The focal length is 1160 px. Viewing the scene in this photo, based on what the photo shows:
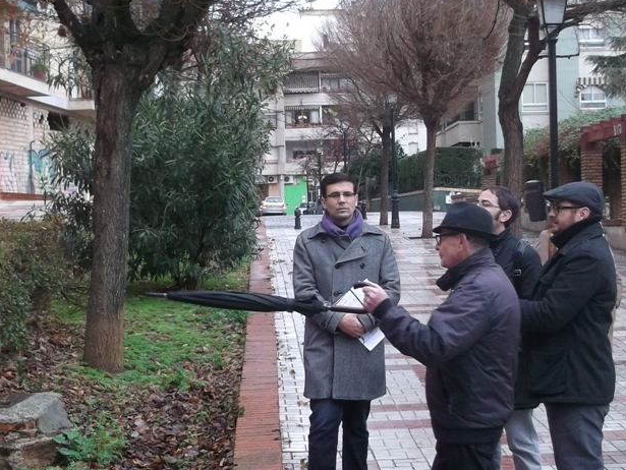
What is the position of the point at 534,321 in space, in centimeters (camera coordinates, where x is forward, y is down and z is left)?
(509, 39, -98)

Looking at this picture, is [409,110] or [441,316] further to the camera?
[409,110]

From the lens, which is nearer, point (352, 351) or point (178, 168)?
point (352, 351)

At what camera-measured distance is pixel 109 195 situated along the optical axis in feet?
32.3

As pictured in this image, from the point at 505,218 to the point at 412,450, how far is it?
8.19ft

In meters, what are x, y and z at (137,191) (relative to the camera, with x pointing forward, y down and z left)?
(14.58, -0.54, 2.17)

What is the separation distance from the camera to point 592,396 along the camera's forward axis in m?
5.09

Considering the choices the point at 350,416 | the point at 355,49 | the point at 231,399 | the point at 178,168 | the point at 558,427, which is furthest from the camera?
the point at 355,49

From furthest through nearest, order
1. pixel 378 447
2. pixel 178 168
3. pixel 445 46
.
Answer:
pixel 445 46, pixel 178 168, pixel 378 447

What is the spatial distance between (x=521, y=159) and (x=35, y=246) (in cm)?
1178

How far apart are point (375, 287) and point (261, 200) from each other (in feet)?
38.3

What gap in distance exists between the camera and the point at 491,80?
165 feet

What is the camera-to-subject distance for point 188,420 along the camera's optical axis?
9.01 meters

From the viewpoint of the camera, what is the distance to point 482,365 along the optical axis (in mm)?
4427

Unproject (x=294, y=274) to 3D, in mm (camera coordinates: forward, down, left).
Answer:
(6199, 208, 96)

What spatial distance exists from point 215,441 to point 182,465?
66 centimetres

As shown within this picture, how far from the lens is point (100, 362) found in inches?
392

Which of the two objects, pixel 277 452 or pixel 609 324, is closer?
pixel 609 324

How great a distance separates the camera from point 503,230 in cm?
580

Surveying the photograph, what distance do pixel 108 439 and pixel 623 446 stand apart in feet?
11.5

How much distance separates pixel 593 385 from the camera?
16.7 ft

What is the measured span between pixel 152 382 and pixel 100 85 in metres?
2.54

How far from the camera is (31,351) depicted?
32.3ft
